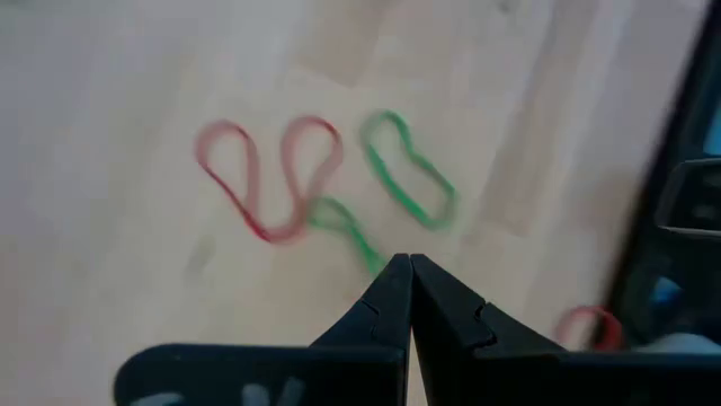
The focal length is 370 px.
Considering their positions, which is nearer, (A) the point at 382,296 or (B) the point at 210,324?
(A) the point at 382,296

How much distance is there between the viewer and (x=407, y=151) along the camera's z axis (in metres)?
0.214

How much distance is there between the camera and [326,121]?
211 millimetres

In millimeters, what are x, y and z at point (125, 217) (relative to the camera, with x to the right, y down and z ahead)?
(-132, 6, 201)

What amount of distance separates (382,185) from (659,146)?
177 mm

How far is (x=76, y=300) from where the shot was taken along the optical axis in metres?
0.197

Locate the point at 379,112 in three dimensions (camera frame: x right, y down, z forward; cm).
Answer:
(0.9, -5.5, 21.4)

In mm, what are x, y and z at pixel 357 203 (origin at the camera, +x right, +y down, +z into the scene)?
(-4, -2, 210)

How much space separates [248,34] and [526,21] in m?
0.168

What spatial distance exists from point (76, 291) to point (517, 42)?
29.2cm

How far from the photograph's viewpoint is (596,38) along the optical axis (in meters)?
0.226

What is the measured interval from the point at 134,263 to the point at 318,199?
0.351 ft

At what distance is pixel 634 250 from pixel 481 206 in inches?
3.90

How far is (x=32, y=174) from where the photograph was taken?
0.650ft

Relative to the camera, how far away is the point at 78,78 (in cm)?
20.2

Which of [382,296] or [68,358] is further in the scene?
[68,358]

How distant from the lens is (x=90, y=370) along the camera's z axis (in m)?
0.196

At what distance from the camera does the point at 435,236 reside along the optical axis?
0.213m

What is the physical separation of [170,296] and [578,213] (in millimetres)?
242

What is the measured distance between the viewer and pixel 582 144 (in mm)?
222
